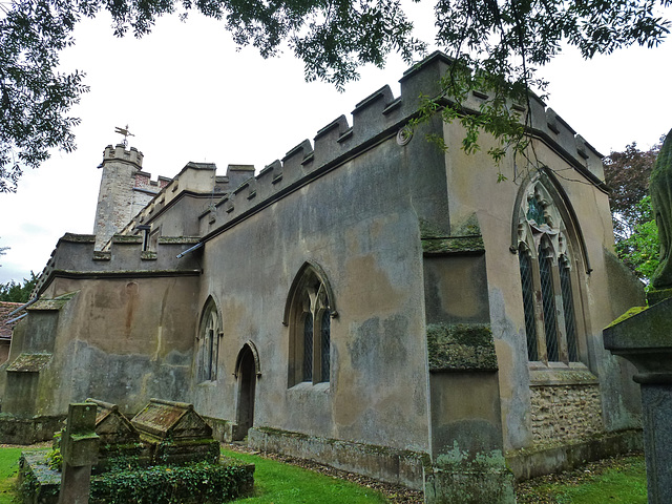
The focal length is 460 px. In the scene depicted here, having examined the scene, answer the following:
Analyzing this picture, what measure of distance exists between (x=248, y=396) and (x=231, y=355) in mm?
1078

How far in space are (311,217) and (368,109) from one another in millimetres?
2388

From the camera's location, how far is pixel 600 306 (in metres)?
9.05

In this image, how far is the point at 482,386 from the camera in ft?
18.1

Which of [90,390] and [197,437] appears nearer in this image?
[197,437]

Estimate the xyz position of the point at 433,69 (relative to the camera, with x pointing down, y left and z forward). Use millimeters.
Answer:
(-2796, -1491, 7047)

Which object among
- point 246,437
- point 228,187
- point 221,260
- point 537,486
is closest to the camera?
point 537,486

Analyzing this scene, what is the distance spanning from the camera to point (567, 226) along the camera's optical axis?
29.6ft

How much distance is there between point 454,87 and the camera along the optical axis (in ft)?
16.4

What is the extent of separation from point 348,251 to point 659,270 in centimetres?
542

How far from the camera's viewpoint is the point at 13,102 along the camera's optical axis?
19.8ft

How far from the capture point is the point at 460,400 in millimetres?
5539

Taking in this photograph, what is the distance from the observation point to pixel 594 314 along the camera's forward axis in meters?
8.78

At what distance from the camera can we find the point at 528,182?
8.02 metres

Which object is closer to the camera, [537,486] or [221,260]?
[537,486]

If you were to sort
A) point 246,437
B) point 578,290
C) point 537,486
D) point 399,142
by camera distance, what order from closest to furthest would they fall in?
1. point 537,486
2. point 399,142
3. point 578,290
4. point 246,437

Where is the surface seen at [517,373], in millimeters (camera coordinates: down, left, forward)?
(1747, -2609, 6613)

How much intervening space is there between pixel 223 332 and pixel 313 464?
16.3 feet

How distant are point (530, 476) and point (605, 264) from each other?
5.39 meters

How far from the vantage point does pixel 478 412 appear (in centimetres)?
550

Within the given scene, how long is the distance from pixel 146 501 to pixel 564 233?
8265mm

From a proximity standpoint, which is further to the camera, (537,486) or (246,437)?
(246,437)

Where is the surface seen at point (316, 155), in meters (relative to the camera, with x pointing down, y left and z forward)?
(-1.94, 0.39, 9.26)
